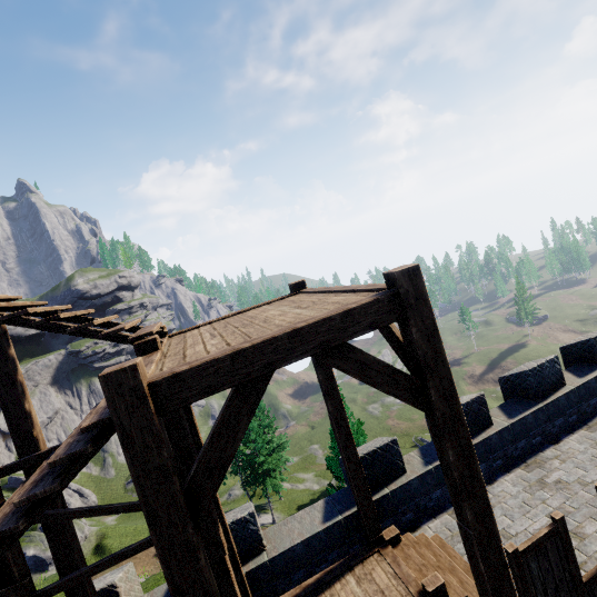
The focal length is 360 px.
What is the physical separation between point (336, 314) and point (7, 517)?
11.6 feet

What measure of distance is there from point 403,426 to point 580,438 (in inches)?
2402

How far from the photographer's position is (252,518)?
841 centimetres

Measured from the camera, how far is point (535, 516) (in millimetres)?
8547

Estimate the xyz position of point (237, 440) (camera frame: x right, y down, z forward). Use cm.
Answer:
(-57, 132, 339)

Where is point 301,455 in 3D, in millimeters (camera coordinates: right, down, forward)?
(497, 28677, 67254)

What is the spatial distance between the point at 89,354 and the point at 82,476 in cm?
2281

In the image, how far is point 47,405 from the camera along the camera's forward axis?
68.2m

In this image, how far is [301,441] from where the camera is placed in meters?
72.6

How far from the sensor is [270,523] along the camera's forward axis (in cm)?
4298

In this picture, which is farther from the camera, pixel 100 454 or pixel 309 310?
pixel 100 454

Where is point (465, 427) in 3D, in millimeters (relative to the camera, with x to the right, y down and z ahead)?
(1829, 1415, 4056)

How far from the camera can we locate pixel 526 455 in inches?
413

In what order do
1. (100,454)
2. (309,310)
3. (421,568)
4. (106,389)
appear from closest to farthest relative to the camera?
(106,389)
(309,310)
(421,568)
(100,454)

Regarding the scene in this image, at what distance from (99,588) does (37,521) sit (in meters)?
4.29

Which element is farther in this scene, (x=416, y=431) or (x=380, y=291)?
(x=416, y=431)

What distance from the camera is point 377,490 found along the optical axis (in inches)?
367

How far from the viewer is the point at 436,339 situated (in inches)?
155

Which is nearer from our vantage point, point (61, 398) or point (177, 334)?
point (177, 334)

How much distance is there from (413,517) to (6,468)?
8792mm

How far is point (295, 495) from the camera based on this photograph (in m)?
50.2

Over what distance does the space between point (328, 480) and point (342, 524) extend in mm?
49788

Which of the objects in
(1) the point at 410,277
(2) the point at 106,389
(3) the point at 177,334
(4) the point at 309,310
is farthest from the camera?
(3) the point at 177,334
